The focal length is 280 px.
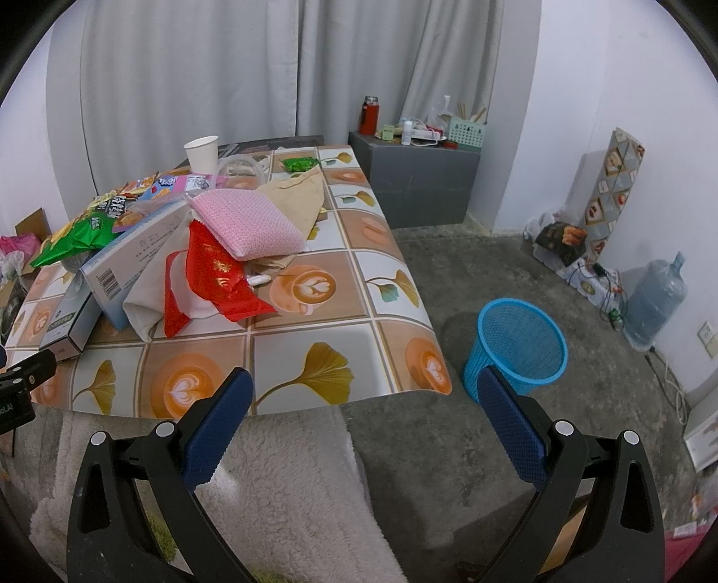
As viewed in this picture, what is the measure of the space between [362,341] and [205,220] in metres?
0.194

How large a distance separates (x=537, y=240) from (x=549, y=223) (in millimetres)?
261

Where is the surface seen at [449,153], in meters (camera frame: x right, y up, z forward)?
(0.369, 0.632, 1.064)

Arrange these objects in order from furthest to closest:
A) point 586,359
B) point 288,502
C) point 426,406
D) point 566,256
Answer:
point 566,256 → point 586,359 → point 426,406 → point 288,502

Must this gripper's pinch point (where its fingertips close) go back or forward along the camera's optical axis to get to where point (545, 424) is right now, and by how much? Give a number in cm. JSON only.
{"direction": "back", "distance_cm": 6.4}

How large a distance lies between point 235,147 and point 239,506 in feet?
3.575

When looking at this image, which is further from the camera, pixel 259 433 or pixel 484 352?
pixel 484 352

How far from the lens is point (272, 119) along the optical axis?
967 millimetres

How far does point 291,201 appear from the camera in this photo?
0.353m

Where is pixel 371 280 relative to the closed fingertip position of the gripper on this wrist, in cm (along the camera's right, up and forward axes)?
(0.4, 5.3, 14.6)

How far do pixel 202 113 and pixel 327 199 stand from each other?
3.485 feet

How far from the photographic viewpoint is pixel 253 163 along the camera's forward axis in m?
0.452

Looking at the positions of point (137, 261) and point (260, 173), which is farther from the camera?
point (260, 173)

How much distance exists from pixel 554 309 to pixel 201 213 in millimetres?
1198

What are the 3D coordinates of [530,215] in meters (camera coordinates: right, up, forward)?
(0.928, 0.459, 1.314)

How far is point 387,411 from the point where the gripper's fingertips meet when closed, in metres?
0.574

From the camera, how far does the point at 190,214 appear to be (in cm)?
24.7

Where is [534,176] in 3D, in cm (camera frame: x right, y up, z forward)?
(87.0, 61.9, 113.7)

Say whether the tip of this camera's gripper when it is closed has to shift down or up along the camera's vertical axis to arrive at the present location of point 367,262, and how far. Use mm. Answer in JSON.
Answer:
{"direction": "up", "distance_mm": 72}

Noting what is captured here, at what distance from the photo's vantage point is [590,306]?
99.0 centimetres

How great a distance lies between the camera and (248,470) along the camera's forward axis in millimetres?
204

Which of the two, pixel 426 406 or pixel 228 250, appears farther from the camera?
pixel 426 406

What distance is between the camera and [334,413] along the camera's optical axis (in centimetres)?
27.0

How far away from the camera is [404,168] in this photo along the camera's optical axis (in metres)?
1.057

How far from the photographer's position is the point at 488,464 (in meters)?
0.541

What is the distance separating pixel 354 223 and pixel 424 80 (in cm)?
128.5

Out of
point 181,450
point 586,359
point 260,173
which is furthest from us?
point 586,359
